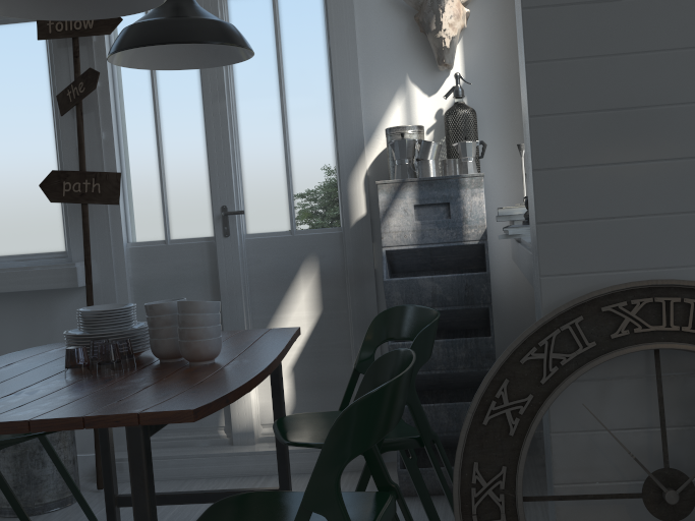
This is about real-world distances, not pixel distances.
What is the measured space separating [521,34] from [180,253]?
9.91 ft

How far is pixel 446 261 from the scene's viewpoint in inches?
172

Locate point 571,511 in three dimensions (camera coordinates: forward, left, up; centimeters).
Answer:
(252, -63, -71)

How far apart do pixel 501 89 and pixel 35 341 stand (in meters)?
2.97

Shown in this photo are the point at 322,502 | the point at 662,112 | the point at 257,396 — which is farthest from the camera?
the point at 257,396

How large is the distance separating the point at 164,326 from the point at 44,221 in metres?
2.48

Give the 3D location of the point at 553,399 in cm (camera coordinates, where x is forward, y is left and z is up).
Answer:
(241, -55, -37)

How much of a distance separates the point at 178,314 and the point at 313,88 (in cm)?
232

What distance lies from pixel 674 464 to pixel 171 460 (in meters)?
3.16

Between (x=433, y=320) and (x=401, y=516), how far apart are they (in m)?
1.16

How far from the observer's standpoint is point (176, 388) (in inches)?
102

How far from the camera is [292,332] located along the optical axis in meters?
3.62

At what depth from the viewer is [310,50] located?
497cm

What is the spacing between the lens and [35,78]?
5.19 m

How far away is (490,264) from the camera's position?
484 cm

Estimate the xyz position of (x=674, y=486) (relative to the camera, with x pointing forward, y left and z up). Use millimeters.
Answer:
(2350, -864, -599)

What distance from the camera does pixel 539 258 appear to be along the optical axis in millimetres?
2496

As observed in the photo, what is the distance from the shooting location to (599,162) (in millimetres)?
2457

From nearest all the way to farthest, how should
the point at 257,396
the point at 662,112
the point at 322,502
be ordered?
the point at 322,502, the point at 662,112, the point at 257,396

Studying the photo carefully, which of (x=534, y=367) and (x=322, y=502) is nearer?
(x=322, y=502)

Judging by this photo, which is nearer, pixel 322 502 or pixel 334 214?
pixel 322 502

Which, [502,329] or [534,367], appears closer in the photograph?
[534,367]

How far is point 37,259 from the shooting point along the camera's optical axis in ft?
17.2
